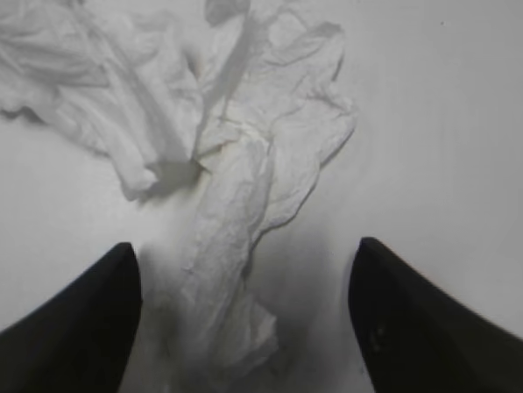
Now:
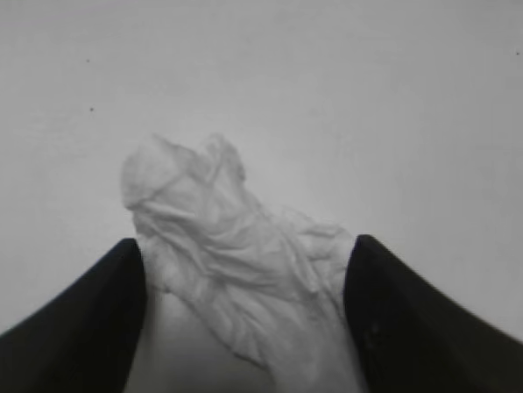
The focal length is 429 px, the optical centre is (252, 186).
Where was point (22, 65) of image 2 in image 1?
out of view
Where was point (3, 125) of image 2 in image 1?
out of view
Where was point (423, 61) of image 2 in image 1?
out of view
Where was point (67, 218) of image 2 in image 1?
out of view
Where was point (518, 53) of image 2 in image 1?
out of view
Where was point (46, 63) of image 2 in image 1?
out of view
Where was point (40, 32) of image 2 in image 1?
out of view
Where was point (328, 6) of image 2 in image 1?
out of view
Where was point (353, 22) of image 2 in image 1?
out of view
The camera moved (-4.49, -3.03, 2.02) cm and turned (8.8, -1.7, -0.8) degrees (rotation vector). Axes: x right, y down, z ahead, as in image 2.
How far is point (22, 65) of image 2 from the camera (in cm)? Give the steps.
Match in image 1: out of view, so can't triangulate
Estimated depth ≈ 14.1 cm
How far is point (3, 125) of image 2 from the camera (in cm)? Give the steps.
Match in image 1: out of view, so can't triangulate
Estimated depth ≈ 13.6 cm
